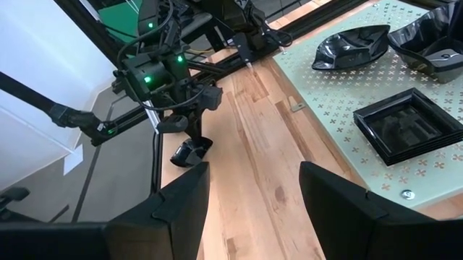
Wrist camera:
How far apart sideways are the gripper tips and the glossy black square mini plate near (407, 127), and in what direction, in centimetres? Just the number. Use signs: + is right. +14.7
How far does the arm still need to advance before the fingertips are even with the glossy black square mini plate near (407, 127), in centimetres? Just the number. 10.6
